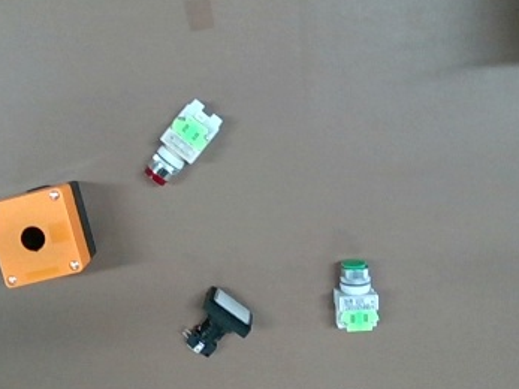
In the wrist camera image, does the small black switch at [220, 320] need to be moved right or left to be at the orange box at [38, 235]?
(A) left
(B) right
Answer: A
If the small black switch at [220, 320] were picked up and set down at the green-capped switch at [355, 295], which way would it have moved across the image: left or right?
(A) right
(B) left
Answer: A
Say whether the orange box at [38, 235] appears up or down from the small black switch at [220, 320] in the image.
(A) down
(B) up
Answer: B
Compared with the red button, is the green-capped switch at [355, 295] on the right or the left in the picture?
(A) left
(B) right
Answer: B
Considering the gripper fingers open to 70mm, is the green-capped switch at [355, 295] narrow enough to fit between them?
(A) No
(B) Yes
Answer: B
